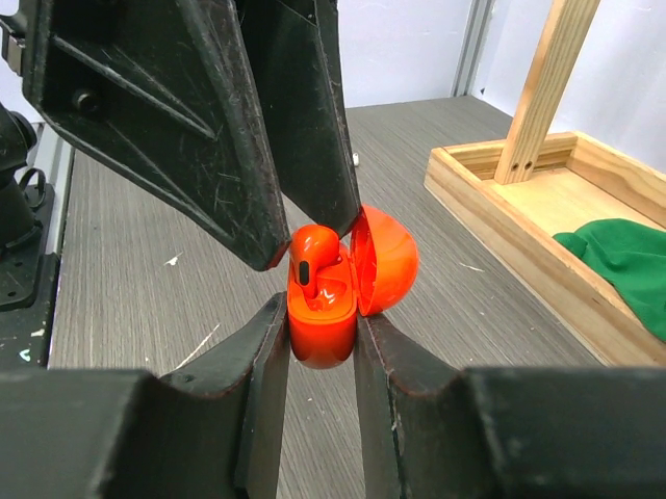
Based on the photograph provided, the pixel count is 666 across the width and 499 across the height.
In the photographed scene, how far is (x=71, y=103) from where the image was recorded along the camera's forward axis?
0.115m

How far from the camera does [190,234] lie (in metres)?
0.424

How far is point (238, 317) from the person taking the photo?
1.122ft

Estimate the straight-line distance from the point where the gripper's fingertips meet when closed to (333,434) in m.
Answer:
0.157

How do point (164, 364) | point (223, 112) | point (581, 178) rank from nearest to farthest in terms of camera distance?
point (223, 112)
point (164, 364)
point (581, 178)

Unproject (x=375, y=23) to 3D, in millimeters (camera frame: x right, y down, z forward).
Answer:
(82, -399, 700)

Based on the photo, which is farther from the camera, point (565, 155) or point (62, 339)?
point (565, 155)

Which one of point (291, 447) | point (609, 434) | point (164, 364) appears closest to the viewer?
point (609, 434)

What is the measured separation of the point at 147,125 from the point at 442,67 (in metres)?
0.814

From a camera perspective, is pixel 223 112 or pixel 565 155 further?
pixel 565 155

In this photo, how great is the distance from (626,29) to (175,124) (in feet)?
2.265

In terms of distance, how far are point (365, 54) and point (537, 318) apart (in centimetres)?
56.8

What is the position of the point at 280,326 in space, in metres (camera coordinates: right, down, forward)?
(-0.013, 0.020, 0.112)

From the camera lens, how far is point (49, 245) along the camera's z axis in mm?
397

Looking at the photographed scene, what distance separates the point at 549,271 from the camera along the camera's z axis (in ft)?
1.158

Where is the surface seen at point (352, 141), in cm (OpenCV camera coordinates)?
(3.7, -16.8, 61.2)

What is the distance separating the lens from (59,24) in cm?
10.1

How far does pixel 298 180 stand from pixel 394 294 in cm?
5.5

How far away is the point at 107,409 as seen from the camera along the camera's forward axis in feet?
0.108

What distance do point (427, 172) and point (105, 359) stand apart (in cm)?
39.6

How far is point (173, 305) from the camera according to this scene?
34.9 centimetres

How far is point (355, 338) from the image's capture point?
4.75 inches

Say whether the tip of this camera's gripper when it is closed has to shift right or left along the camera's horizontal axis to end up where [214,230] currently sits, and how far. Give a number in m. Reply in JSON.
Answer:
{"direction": "left", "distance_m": 0.029}

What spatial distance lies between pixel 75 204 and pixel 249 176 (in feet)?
1.455

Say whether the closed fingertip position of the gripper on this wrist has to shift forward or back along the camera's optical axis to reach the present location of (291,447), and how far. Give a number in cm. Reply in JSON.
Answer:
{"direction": "forward", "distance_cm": 11.1}

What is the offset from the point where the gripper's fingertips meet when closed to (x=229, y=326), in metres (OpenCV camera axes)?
(-0.078, 0.042, 0.184)

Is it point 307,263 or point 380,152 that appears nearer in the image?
point 307,263
